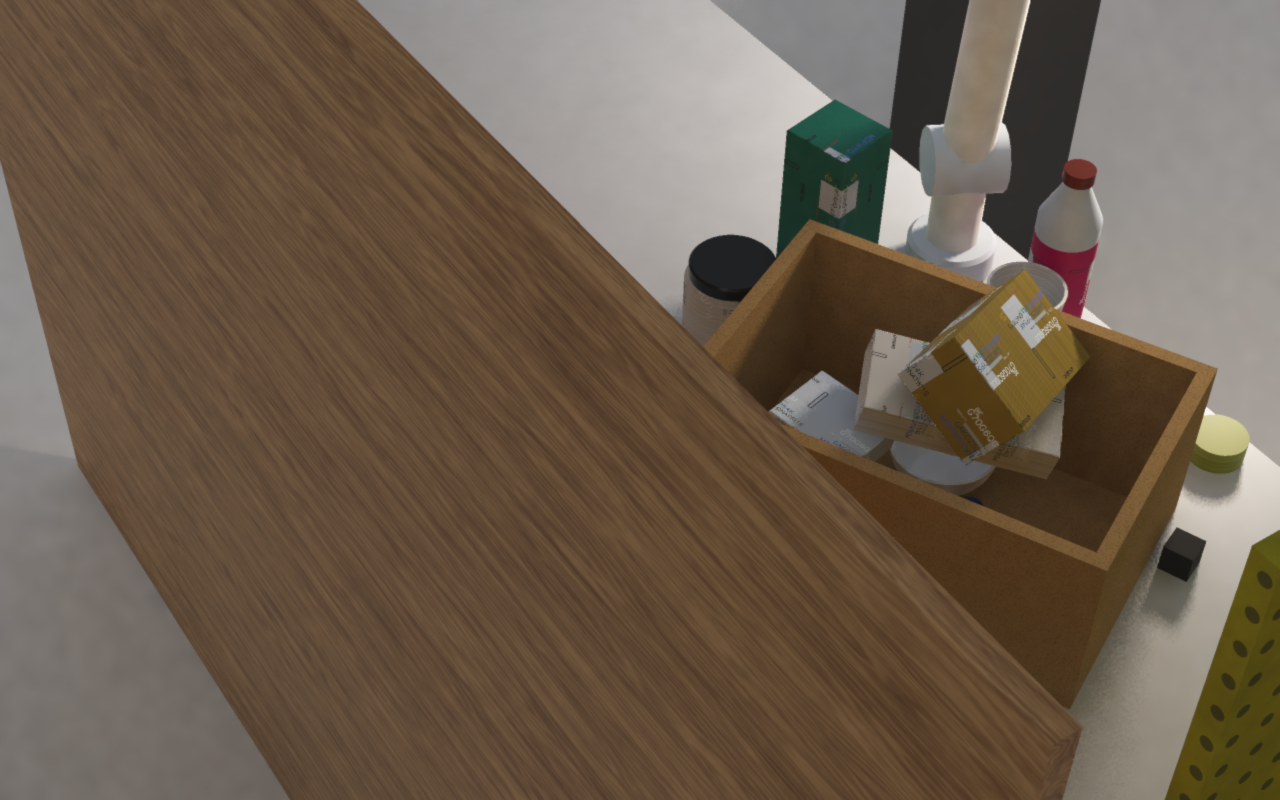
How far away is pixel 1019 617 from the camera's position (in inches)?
62.54

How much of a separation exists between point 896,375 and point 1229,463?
0.362 m

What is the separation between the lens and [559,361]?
1.314 m

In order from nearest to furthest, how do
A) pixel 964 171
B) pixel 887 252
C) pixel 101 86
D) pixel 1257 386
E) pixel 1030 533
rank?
pixel 1030 533
pixel 887 252
pixel 964 171
pixel 101 86
pixel 1257 386

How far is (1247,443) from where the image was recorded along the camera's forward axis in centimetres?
181.5

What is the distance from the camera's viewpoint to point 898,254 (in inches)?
69.67

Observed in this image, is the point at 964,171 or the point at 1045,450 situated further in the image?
the point at 964,171

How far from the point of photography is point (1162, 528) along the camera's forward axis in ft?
5.739

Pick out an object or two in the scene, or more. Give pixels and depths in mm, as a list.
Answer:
- box [995, 367]: 1602 mm
- cylinder [1220, 444]: 1814 mm

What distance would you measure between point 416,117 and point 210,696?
161.9cm

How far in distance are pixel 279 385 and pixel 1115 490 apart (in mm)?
789

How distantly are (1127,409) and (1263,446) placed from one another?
5.147 feet

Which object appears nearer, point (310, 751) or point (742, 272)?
point (742, 272)

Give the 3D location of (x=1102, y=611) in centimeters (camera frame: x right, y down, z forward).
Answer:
(36.4, 16.6, 157.7)

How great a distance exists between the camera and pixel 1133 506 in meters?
1.555

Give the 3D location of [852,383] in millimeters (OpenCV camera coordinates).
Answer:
(200, -15, 1883)

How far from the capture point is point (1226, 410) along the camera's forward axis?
3.247 metres

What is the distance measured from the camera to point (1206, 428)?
5.998 ft
